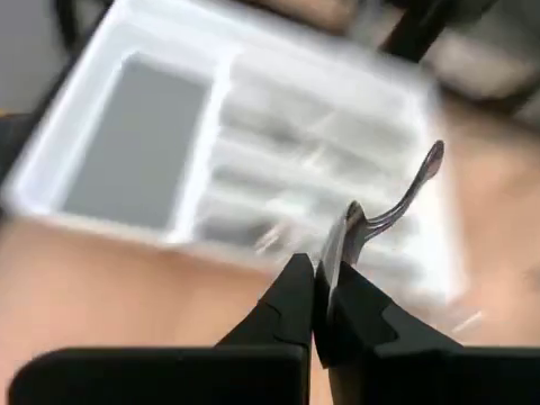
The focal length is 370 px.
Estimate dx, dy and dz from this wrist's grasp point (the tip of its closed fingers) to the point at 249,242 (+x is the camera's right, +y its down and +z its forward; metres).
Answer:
(-0.032, 0.014, 0.203)

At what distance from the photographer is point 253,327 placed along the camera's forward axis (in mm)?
62

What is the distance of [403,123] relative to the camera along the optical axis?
1.500 ft

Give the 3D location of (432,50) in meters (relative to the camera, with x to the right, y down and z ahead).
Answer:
(0.235, -0.220, 0.514)

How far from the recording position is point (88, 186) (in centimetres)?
31.5

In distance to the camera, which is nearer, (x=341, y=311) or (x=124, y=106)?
(x=341, y=311)

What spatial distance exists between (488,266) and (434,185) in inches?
4.69

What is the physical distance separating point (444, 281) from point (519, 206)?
236mm

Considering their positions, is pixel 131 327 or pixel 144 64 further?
pixel 144 64

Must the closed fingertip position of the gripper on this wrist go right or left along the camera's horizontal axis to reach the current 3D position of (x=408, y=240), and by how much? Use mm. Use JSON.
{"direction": "right", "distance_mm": 133}

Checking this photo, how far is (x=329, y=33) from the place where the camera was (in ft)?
1.637

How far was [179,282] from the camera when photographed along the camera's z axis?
306 millimetres

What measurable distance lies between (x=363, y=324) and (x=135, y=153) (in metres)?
0.318

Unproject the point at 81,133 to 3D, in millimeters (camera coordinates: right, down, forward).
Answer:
(-169, -62, 334)

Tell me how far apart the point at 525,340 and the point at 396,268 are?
6.93 inches

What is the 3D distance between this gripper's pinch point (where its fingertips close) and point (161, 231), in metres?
0.207

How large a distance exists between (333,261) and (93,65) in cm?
34.9

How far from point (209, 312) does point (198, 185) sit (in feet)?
0.346

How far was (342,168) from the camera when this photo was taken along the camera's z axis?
0.391 m

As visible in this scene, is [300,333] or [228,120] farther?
[228,120]

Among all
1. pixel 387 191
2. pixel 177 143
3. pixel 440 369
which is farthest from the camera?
pixel 387 191

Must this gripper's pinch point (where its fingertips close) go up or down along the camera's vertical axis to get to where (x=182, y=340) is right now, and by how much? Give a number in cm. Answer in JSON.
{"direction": "down", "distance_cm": 8.8}

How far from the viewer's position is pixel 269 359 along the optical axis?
34 millimetres

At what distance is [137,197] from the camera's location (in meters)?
0.323

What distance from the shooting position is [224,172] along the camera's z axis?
1.083 feet

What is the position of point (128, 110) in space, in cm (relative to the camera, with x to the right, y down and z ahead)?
(-13.7, -8.9, 36.1)

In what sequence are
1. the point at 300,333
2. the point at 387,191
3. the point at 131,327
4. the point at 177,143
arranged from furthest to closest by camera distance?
the point at 387,191 > the point at 177,143 > the point at 131,327 > the point at 300,333
